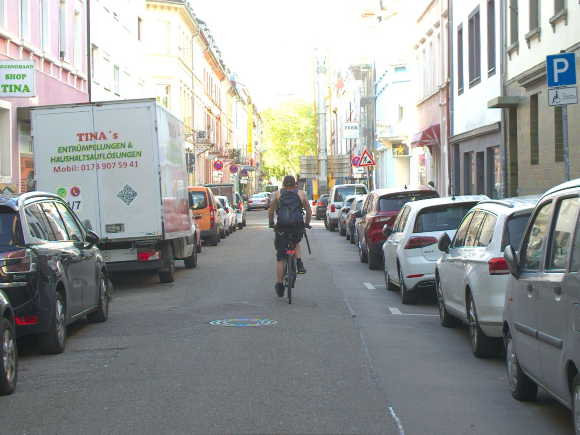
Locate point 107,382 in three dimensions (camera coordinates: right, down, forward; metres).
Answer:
(-1.51, 1.35, 10.24)

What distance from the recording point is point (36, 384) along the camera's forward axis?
10.2 m

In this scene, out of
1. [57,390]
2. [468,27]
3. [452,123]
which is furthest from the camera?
[452,123]

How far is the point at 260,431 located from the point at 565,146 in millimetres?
18545

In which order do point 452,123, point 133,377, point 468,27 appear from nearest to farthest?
point 133,377 < point 468,27 < point 452,123

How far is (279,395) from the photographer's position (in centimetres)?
915

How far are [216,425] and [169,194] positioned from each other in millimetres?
13198

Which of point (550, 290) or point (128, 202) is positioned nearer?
point (550, 290)

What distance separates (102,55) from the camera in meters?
40.0

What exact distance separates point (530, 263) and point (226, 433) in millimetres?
2585

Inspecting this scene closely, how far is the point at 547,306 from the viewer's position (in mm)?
7856

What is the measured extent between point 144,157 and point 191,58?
52.3m

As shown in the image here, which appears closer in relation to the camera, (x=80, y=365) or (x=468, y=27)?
(x=80, y=365)

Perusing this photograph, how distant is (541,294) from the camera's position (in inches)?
318

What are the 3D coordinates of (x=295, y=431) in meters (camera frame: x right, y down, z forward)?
(0.04, 1.36, 7.93)

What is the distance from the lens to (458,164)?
44.3m

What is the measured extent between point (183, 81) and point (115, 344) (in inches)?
2296

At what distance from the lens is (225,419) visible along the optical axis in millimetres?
8192

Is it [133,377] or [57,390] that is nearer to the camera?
[57,390]

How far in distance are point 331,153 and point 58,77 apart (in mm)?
46134

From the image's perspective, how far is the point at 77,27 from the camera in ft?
117

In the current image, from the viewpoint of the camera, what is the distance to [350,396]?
9250 mm

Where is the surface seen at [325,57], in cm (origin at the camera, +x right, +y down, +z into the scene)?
(224, -1002, 7799)
